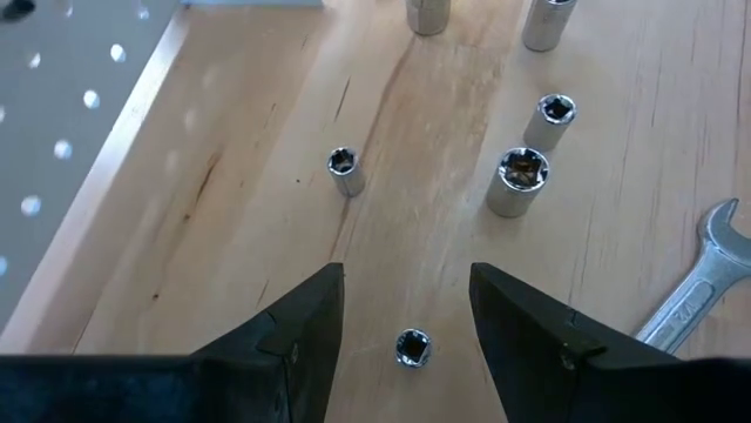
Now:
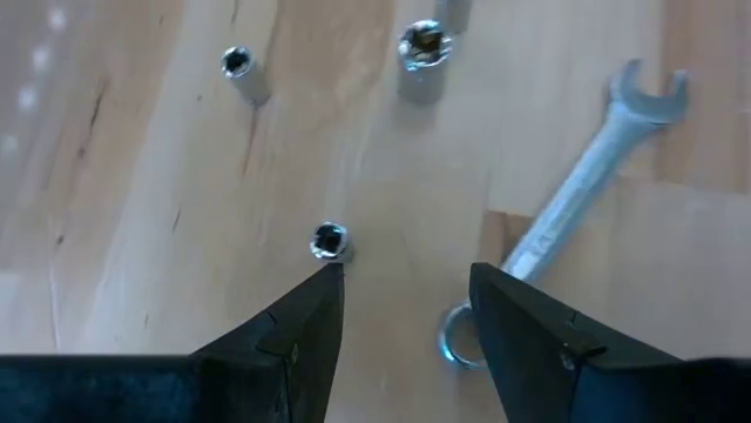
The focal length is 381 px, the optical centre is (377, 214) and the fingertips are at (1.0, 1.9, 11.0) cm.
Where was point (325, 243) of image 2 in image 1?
[406, 349]
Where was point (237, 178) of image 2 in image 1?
[325, 257]
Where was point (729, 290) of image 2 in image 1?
out of view
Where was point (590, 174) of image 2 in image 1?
[682, 311]
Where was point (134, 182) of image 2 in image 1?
[229, 251]
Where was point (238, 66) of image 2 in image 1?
[341, 162]
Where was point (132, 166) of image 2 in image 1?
[229, 235]
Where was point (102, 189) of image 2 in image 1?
[199, 253]
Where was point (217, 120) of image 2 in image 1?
[311, 204]
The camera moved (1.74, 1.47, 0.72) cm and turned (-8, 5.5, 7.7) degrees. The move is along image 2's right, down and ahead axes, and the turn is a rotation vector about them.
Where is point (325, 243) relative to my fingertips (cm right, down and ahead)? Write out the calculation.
In image 1: (406, 349)
Lens distortion: small
Corrected for the turn = (406, 349) rotated by (8, -5.5, -7.7) degrees = (383, 289)
Parallax in x = 383 - 325 = 58 px
Pixels from centre = 383 - 377 = 6 px
Depth = (focal length × move right - pixels from centre × move ahead) / parallax = (381 × 1.74 - 6 × 0.72) / 58 = (662.94 - 4.32) / 58 = 658.62 / 58 = 11.4 cm
Right of the camera = (x - centre x) × depth / focal length = (325 - 377) × 11.4 / 381 = -1.6 cm
Down from the camera = (y - centre y) × depth / focal length = (243 - 214) × 11.4 / 381 = 0.9 cm
From the fingertips = (right, down, depth) - fingertips = (-1.6, 0.9, 11.4) - (1.0, 1.9, 11.0) = (-2.6, -1.0, 0.4) cm
Between the fingers? maybe
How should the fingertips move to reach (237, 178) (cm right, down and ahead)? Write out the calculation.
In image 1: (325, 257)
Lens distortion: small
Corrected for the turn = (325, 257) rotated by (8, -5.5, -7.7) degrees = (290, 213)
Parallax in x = 290 - 237 = 53 px
Pixels from centre = 290 - 377 = -87 px
Depth = (focal length × move right - pixels from centre × move ahead) / parallax = (381 × 1.74 - (-87) × 0.72) / 53 = (662.94 - (-62.64)) / 53 = 725.58 / 53 = 13.7 cm
Right of the camera = (x - centre x) × depth / focal length = (237 - 377) × 13.7 / 381 = -5.0 cm
Down from the camera = (y - centre y) × depth / focal length = (178 - 214) × 13.7 / 381 = -1.3 cm
From the fingertips = (right, down, depth) - fingertips = (-5.0, -1.3, 13.7) - (1.0, 1.9, 11.0) = (-6.0, -3.2, 2.7) cm
Between the fingers? no
